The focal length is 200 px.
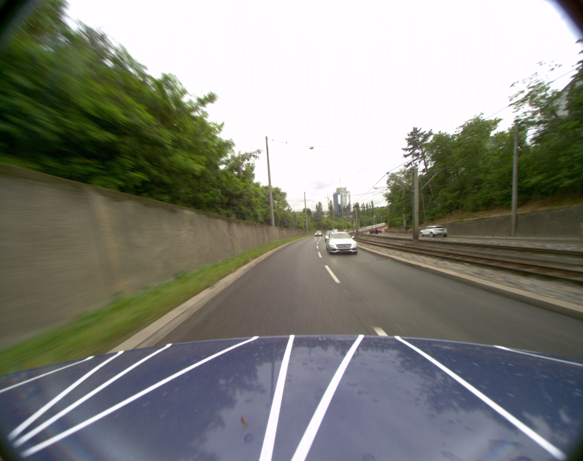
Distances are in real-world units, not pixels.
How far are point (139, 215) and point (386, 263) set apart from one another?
9.35 m

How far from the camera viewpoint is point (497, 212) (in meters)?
24.9

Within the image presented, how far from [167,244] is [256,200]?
12.8 m

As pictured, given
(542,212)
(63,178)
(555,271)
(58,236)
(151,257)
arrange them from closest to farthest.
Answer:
(58,236)
(151,257)
(63,178)
(555,271)
(542,212)

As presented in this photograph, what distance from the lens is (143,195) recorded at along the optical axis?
7.88 meters

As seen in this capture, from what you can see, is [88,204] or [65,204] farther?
[88,204]

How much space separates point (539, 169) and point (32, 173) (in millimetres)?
35686

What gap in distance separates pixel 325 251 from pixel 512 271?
9.82 metres

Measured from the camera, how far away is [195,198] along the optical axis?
1122 centimetres

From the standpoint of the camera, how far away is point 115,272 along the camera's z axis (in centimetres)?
411

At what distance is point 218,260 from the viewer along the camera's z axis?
907 centimetres

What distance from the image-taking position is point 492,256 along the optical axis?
33.0ft

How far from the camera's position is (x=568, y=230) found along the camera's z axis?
667 inches

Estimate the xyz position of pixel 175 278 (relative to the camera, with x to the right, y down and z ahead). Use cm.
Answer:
(-330, 128, 579)

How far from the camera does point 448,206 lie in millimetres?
35433

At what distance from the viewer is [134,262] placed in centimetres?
461

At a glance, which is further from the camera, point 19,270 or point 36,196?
point 36,196

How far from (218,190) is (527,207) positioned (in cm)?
3047

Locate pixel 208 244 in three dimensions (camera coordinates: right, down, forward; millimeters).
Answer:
(-3406, 464, 8284)

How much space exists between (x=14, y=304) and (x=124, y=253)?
182 cm

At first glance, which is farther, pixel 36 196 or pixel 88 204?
pixel 88 204

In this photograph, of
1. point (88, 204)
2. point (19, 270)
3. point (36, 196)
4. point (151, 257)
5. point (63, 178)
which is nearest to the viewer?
point (19, 270)

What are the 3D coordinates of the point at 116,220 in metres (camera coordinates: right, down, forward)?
(-3.74, -0.27, 4.35)
